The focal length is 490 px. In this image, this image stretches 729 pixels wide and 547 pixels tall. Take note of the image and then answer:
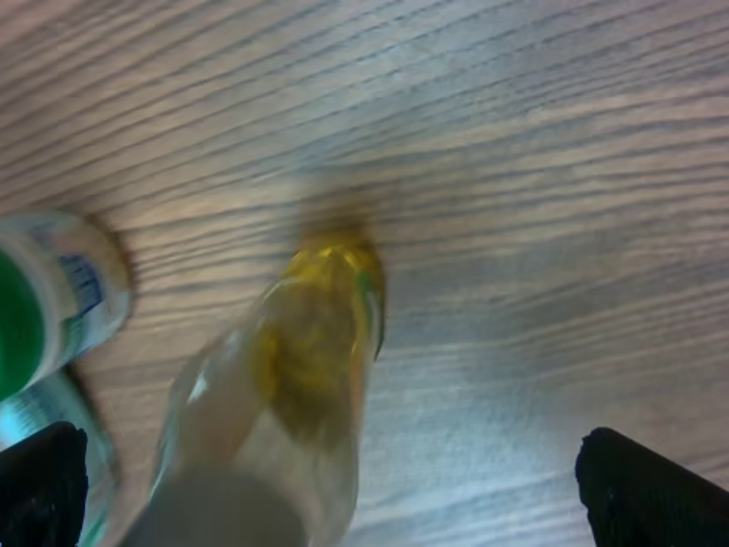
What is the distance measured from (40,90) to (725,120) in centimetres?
28.6

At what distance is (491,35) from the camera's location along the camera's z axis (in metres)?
0.193

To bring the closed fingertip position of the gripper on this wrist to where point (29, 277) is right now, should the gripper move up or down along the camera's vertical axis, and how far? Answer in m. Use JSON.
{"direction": "up", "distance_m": 0.033}

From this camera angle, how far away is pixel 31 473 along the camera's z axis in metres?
0.077

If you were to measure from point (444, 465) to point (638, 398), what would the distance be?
9.2 cm

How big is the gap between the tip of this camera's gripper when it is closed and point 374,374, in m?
0.137

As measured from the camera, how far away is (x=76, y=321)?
18.8cm

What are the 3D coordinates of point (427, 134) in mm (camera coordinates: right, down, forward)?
(26, -57, 204)

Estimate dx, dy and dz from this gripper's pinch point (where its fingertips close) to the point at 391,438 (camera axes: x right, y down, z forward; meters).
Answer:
(0.017, 0.045, 0.143)

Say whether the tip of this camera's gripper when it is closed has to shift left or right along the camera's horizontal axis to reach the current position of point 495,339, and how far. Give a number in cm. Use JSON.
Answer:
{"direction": "right", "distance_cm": 6.2}

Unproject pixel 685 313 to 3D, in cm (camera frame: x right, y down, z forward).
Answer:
(13.5, 1.7, 21.1)

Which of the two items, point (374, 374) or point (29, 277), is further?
point (374, 374)

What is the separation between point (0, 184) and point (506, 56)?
23.5 cm

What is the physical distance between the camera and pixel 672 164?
198 mm

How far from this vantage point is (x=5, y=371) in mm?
158

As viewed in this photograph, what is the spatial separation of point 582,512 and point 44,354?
0.244m

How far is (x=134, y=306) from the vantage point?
9.22 inches

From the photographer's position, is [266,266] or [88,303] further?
[266,266]

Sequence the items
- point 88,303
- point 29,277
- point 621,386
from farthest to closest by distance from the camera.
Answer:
point 621,386, point 88,303, point 29,277

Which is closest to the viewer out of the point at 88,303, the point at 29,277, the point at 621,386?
the point at 29,277

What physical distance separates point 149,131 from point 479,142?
143mm

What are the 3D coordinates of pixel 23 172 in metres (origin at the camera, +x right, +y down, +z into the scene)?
(-0.160, -0.048, 0.223)

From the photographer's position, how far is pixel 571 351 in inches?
8.64

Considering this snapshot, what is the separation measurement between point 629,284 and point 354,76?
0.144m

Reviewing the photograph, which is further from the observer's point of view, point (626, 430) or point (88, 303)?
point (626, 430)

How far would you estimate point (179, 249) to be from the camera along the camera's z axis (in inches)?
8.86

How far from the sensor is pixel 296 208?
21.6 centimetres
